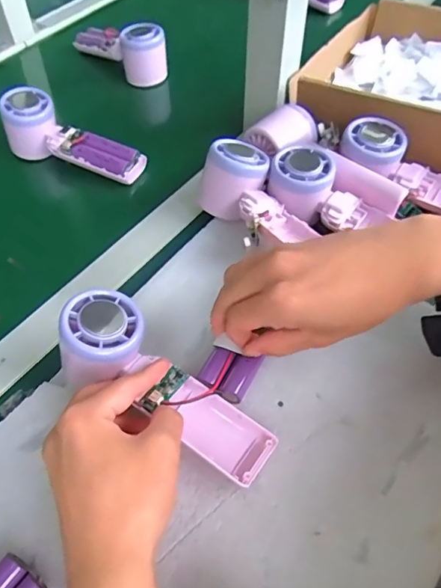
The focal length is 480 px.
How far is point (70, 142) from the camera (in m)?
0.50
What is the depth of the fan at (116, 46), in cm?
63.4
